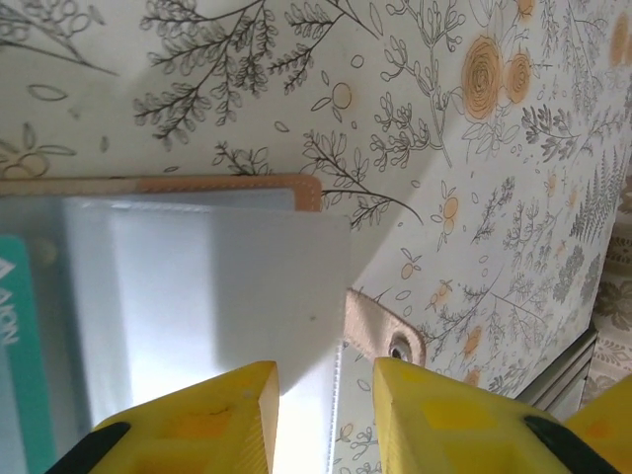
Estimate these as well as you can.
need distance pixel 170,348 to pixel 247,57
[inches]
3.2 in

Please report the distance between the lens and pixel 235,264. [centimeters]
10.2 cm

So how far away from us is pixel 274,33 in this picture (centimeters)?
11.2 cm

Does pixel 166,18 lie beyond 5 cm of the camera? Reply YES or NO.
YES

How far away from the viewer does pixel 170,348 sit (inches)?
3.8 in

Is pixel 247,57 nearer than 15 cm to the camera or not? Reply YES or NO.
YES

